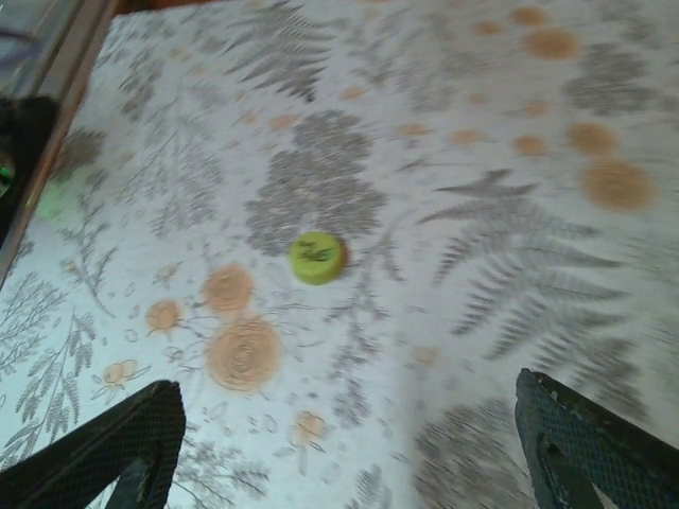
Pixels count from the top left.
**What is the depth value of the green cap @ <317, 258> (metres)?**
Depth: 0.231 m.

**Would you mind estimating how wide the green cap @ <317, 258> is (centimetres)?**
I'd put it at 3.2 cm.

